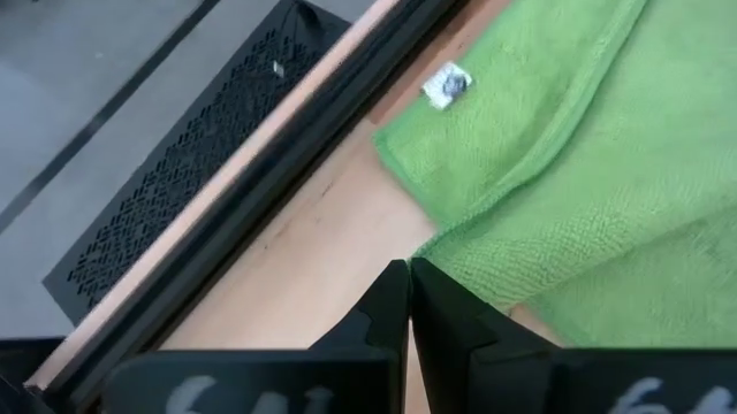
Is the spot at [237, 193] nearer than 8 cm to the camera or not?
no
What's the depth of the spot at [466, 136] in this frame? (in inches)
6.9
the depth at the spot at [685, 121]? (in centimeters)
15.4
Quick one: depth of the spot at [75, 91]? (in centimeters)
154.9
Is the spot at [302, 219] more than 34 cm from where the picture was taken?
no
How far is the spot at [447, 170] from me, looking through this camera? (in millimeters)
173
